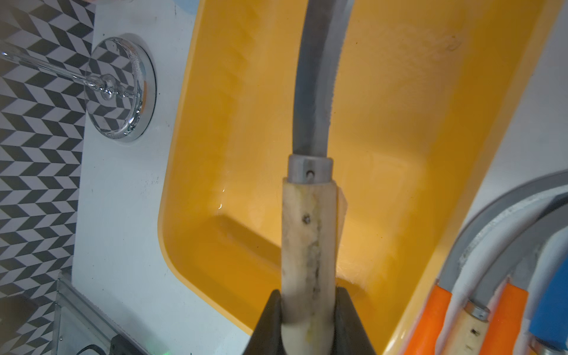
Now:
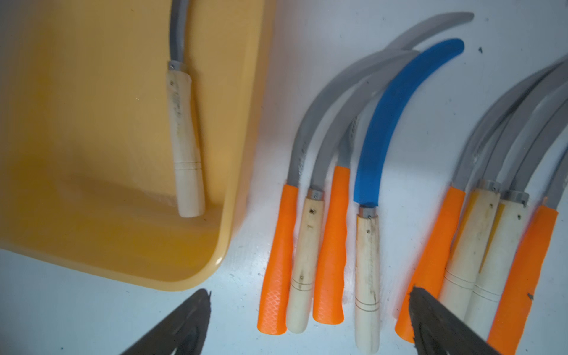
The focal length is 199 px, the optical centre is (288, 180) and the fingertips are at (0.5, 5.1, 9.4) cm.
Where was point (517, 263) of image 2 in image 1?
out of view
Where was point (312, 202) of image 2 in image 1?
[476, 321]
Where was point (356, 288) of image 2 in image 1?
out of view
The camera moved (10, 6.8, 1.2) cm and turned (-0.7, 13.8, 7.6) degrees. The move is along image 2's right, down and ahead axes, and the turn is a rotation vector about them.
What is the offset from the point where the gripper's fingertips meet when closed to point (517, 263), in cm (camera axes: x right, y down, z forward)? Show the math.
Same point in image 1: out of view, so can't triangulate
Depth by eye ≈ 17.9 cm
Right of the camera ≈ 20.6 cm
Down from the camera ≈ 7.0 cm
Offset = (right, down, depth) - fingertips = (20.6, 7.0, 17.9) - (0.5, 5.1, 9.4) = (20.1, 1.9, 8.5) cm
Between the fingers? no
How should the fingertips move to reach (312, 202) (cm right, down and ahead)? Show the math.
Same point in image 1: (476, 321)
Lens distortion: small
With the camera's turn undone = (476, 321) rotated by (0.7, -13.8, -7.6) degrees = (413, 275)
Shift in x = 413 - 312 = 101 px
Pixels from centre = 413 - 288 = 125 px
Depth = (focal length · move right - pixels from centre · move ahead) / shift = (199 · 10 - 125 · 1.2) / 101 = (1990 - 150) / 101 = 1840 / 101 = 18.2 cm
Right of the camera = (x - centre x) · depth / focal length = (312 - 288) · 18.2 / 199 = 2.2 cm
Down from the camera = (y - centre y) · depth / focal length = (202 - 180) · 18.2 / 199 = 2.0 cm
Offset = (right, down, depth) - fingertips = (2.2, 2.0, 18.2) - (0.5, 5.1, 9.4) = (1.7, -3.1, 8.8) cm
Between the fingers? no
